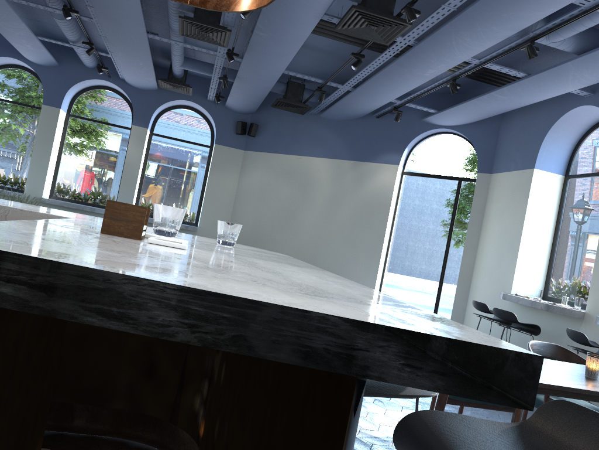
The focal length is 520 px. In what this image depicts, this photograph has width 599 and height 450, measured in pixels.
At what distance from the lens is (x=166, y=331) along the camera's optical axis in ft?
2.60

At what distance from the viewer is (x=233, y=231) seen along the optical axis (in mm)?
2222

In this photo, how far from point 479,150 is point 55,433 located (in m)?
7.01

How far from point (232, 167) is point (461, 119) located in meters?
4.59

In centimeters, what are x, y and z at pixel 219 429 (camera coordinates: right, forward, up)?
(-30, 193, -76)

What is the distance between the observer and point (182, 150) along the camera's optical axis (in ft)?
34.8

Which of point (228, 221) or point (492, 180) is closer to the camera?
point (492, 180)

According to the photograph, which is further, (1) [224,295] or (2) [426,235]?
(2) [426,235]

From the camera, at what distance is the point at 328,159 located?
9.33 meters

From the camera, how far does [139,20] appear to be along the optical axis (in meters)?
6.40

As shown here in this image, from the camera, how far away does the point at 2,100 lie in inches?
388

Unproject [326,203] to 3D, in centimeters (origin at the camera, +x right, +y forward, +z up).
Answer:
(47, 925, 38)

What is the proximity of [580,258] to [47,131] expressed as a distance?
899 centimetres

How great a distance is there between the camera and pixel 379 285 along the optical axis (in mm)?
8714

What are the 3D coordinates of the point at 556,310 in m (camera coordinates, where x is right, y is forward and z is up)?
(2.79, 5.62, -0.93)

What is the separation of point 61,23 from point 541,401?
24.9ft

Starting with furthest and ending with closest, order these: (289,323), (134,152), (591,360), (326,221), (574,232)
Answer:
1. (134,152)
2. (326,221)
3. (574,232)
4. (591,360)
5. (289,323)

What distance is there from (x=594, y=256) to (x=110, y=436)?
5.78 m

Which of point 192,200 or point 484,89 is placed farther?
point 192,200

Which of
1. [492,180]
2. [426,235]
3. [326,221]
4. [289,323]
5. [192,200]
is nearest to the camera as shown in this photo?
[289,323]

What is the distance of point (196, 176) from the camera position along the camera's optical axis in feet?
35.0

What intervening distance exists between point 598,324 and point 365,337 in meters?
4.84

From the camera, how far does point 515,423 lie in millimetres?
1238
